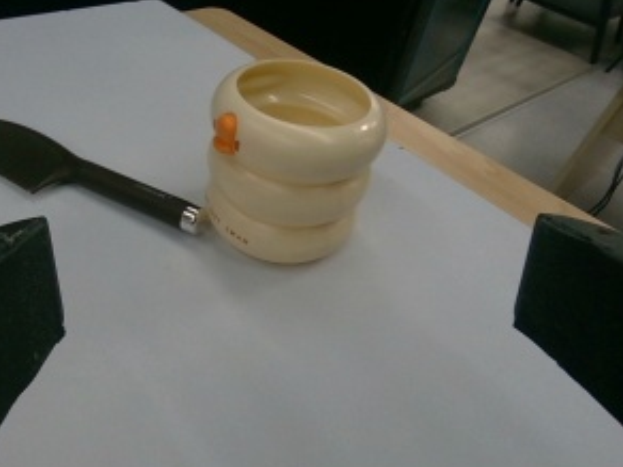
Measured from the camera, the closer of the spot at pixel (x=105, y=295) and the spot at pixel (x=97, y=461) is the spot at pixel (x=97, y=461).
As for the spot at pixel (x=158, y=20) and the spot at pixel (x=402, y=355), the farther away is the spot at pixel (x=158, y=20).
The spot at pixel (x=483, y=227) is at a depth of 15 inches.
